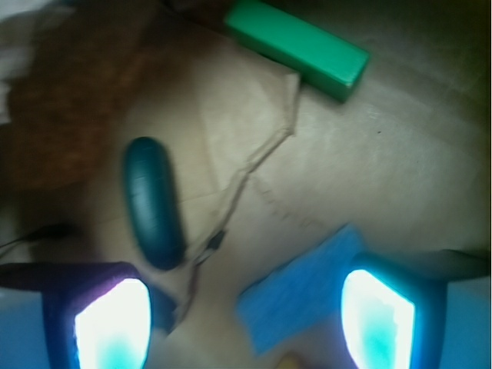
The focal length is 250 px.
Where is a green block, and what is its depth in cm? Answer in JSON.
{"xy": [330, 63], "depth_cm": 9.8}
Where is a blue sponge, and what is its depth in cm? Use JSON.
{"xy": [301, 292], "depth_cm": 11.5}
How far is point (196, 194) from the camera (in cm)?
14.3
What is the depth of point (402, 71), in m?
0.11
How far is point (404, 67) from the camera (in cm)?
10.8
